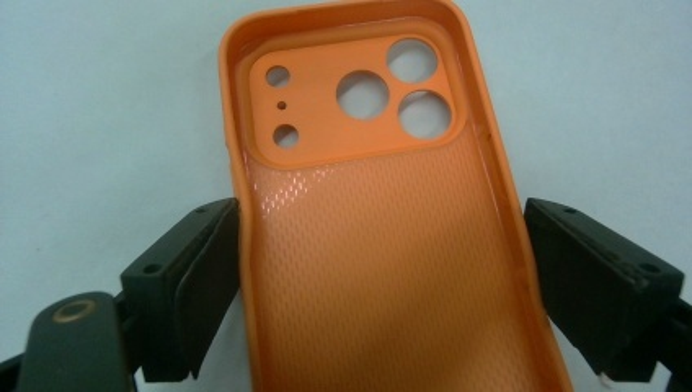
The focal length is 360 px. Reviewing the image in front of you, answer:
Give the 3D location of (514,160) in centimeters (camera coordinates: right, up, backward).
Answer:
(5.5, 1.2, -11.6)

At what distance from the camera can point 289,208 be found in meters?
0.09

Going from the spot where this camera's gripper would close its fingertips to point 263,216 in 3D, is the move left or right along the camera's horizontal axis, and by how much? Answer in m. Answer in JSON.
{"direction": "left", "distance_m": 0.031}

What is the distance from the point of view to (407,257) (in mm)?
88

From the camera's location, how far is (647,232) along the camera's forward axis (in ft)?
0.36

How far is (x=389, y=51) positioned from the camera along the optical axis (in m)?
0.10

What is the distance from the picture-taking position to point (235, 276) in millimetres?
83

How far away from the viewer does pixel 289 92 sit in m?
0.10

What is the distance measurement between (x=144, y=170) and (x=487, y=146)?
0.337 ft

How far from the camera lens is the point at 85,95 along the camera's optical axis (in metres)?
0.12

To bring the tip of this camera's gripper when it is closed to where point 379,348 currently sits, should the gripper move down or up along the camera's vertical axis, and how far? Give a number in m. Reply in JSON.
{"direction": "down", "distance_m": 0.029}

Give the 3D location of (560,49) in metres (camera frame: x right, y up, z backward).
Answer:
(0.077, 0.053, -0.127)

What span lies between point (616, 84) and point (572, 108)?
20mm

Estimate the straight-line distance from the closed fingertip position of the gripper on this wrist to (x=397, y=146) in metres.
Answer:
0.03

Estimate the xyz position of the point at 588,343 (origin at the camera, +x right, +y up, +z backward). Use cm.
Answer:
(4.7, -2.9, -6.8)

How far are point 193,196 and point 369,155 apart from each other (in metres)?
0.06

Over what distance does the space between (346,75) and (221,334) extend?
0.249 feet

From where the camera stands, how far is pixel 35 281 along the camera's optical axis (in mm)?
103

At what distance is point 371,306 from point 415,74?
6.6cm

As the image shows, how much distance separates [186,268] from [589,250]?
75mm

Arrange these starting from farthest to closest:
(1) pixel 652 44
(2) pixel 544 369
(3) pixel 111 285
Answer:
(1) pixel 652 44 → (3) pixel 111 285 → (2) pixel 544 369

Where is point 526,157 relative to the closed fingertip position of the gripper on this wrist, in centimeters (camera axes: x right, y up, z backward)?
(5.0, 2.0, -0.3)

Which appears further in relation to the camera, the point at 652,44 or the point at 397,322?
the point at 652,44

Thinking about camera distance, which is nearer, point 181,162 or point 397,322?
point 397,322

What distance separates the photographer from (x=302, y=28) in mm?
99

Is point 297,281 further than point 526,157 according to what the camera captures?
No

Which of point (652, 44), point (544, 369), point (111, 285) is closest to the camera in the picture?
point (544, 369)
